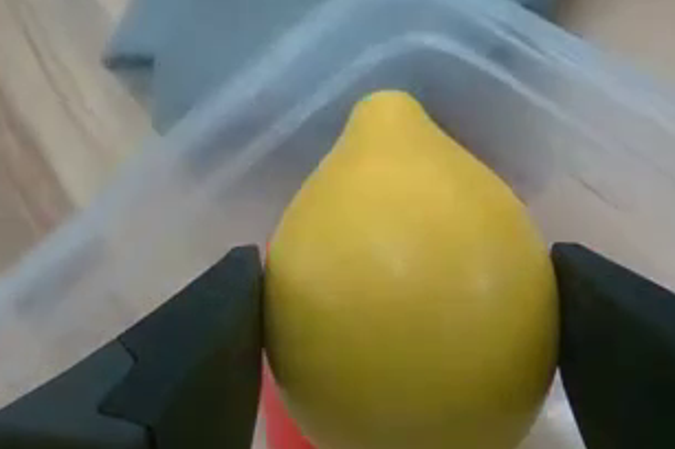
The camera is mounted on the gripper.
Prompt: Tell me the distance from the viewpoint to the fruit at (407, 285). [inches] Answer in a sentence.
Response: The z-distance from the camera to the fruit at (407, 285) is 3.5 inches.

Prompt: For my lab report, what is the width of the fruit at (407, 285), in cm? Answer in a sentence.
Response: Edge to edge, the fruit at (407, 285) spans 4.4 centimetres.

